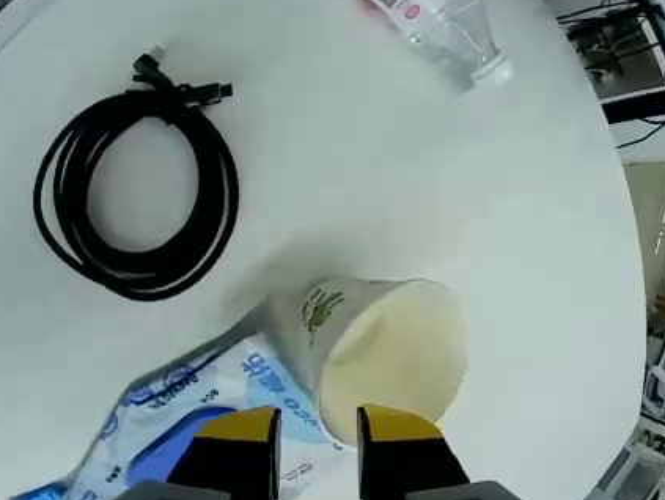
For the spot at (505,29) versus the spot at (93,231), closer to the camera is the spot at (93,231).
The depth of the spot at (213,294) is 17.1 centimetres.
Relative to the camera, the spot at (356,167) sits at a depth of 19.1 centimetres.
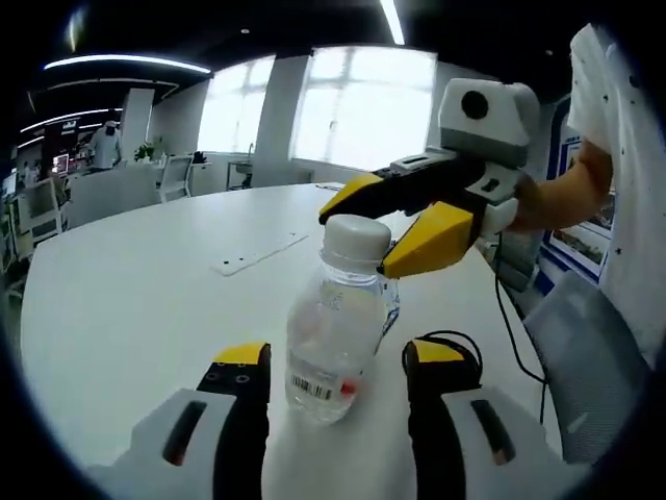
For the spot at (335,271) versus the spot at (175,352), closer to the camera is the spot at (335,271).
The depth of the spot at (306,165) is 276.3 centimetres.
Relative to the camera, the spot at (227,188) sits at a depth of 286.2 centimetres.
